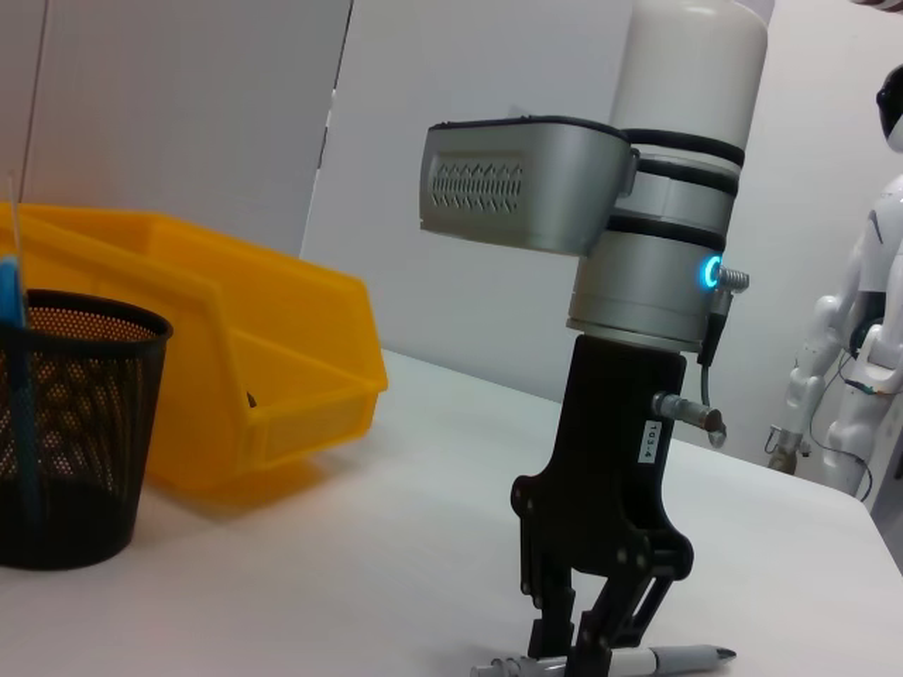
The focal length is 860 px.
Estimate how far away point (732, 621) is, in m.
0.478
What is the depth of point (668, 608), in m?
0.473
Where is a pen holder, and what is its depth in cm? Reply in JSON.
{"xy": [72, 422], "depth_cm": 36.3}
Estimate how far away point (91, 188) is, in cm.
58.8
